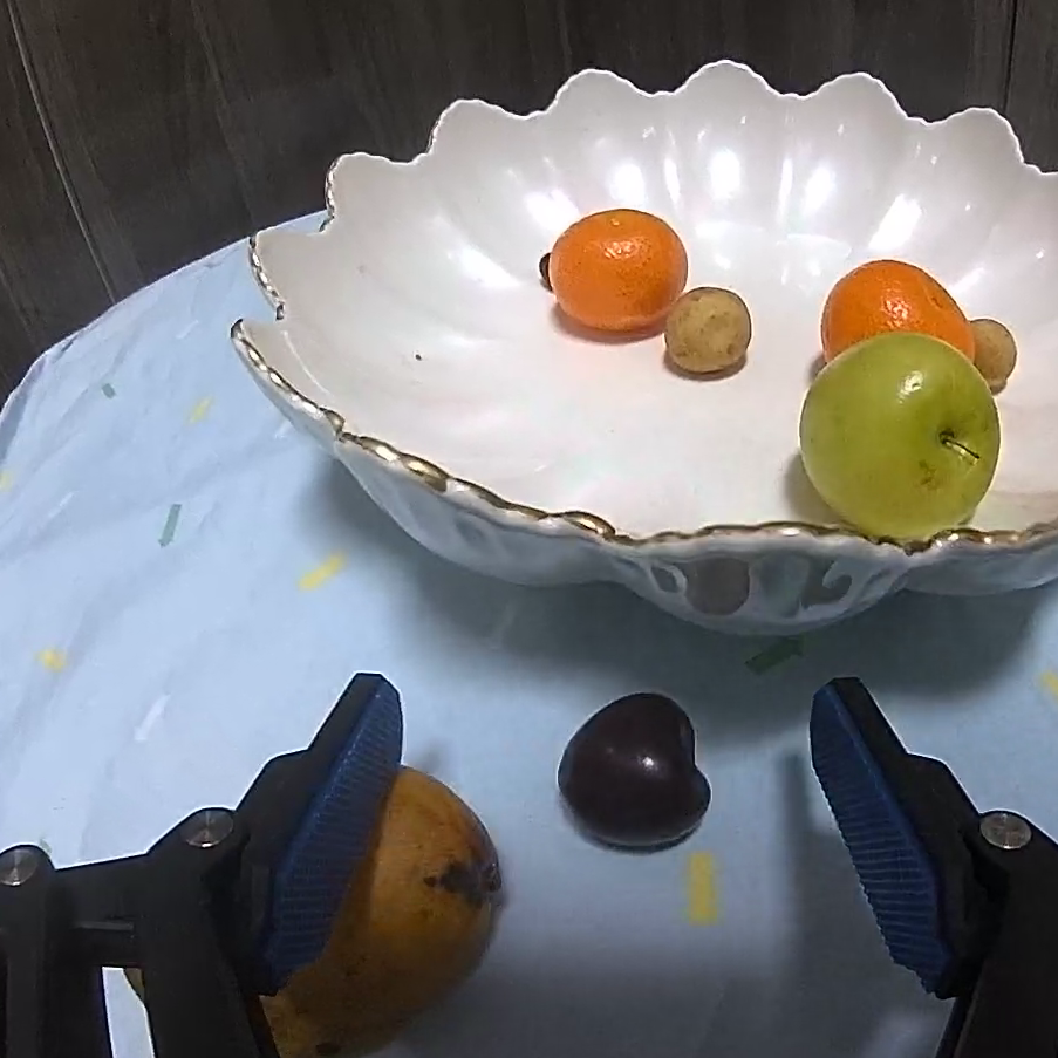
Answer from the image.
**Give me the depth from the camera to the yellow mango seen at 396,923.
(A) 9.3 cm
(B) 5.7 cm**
A

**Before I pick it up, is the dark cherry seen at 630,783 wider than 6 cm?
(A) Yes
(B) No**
B

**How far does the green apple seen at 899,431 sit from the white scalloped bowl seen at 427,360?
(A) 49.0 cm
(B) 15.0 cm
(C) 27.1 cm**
B

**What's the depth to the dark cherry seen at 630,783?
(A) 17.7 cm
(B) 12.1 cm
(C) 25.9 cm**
B

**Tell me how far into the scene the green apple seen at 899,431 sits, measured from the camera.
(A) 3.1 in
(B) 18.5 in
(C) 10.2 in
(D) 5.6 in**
D

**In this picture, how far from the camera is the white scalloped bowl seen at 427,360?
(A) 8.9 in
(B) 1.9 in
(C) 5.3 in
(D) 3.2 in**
A

